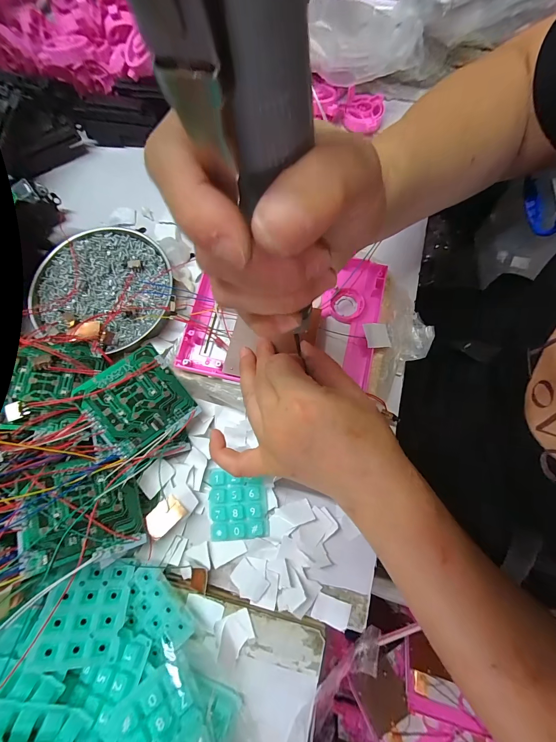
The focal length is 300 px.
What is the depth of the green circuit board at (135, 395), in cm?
25.1
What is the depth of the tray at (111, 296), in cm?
30.8
